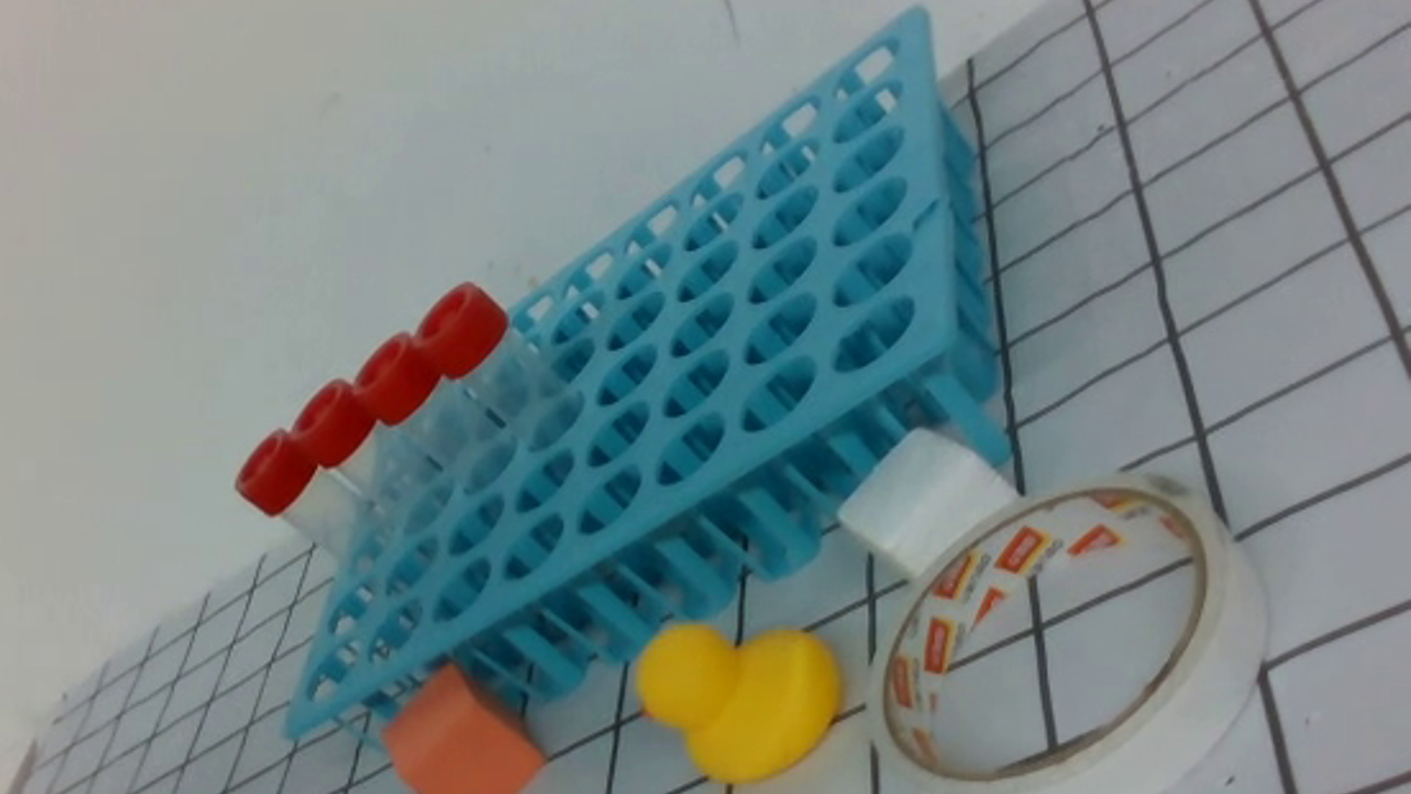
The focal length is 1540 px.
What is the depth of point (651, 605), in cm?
49.1
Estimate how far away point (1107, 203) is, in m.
0.47
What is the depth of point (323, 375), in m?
0.73
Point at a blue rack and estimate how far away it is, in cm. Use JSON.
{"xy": [720, 457], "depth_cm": 43.7}
